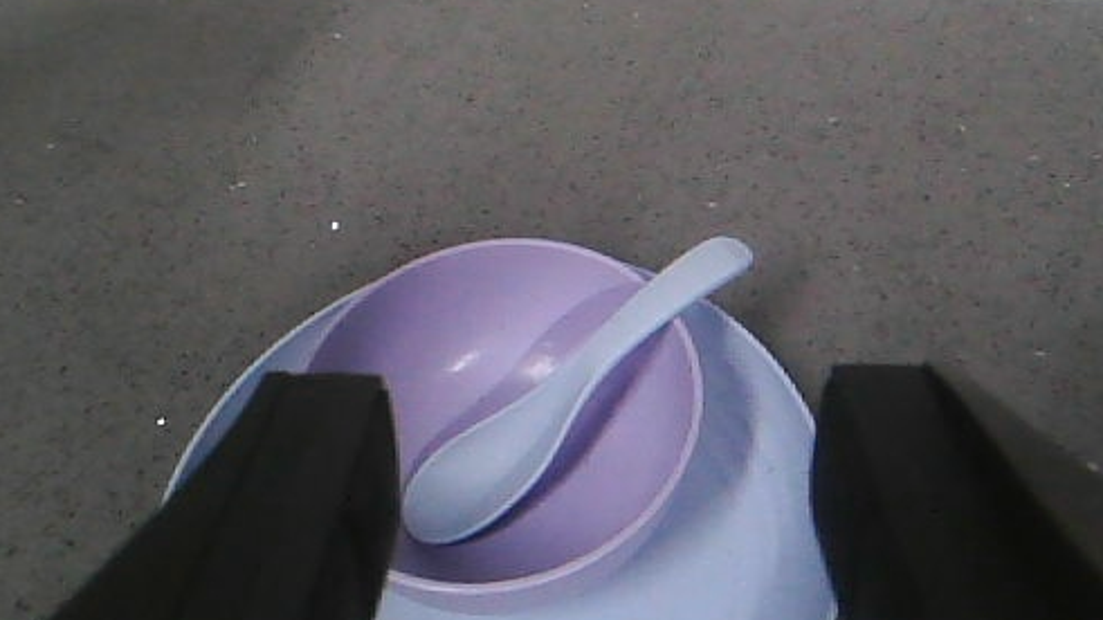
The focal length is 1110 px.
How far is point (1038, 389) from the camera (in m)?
0.424
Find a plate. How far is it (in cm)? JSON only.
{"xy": [715, 594], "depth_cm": 36.4}
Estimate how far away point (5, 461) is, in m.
0.424
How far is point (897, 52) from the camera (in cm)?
57.6
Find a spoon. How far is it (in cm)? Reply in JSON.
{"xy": [569, 391], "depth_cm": 38.4}
